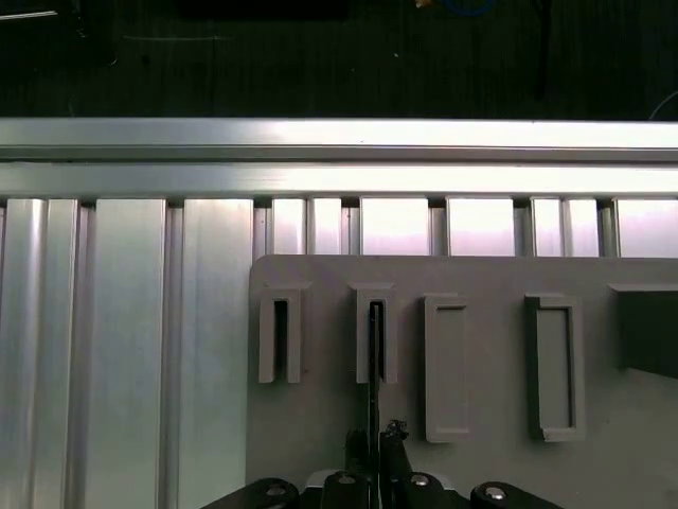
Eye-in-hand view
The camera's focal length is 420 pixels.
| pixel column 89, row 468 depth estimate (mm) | 178 |
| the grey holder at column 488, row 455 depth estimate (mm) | 178 |
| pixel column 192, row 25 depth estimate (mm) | 978 |
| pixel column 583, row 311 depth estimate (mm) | 183 |
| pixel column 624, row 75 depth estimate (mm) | 1029 |
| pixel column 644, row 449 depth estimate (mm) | 179 |
